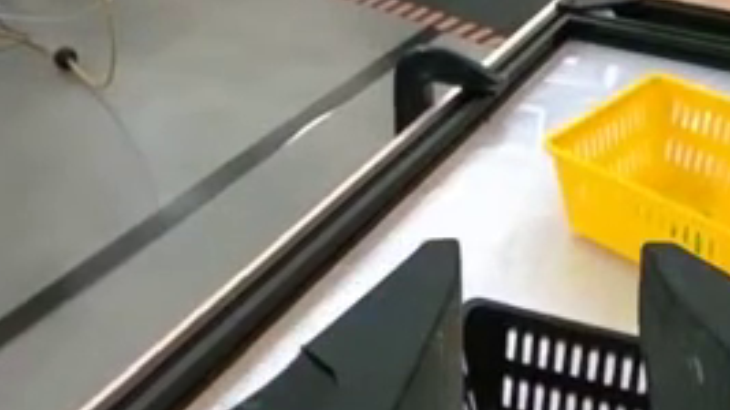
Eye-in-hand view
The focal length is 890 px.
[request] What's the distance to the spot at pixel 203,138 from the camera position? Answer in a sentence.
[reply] The z-distance from the camera to the spot at pixel 203,138 is 7.5 feet.
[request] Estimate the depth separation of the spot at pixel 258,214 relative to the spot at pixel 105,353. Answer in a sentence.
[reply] The front-to-back separation from the spot at pixel 105,353 back to the spot at pixel 258,214 is 1.0 feet.
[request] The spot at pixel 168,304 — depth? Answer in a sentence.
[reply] The distance between the lens and the spot at pixel 168,304 is 5.8 feet.
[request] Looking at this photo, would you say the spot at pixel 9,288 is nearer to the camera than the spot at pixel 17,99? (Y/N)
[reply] Y.
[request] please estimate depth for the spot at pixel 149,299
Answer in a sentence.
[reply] Measured from the camera, the spot at pixel 149,299 is 5.9 feet away.
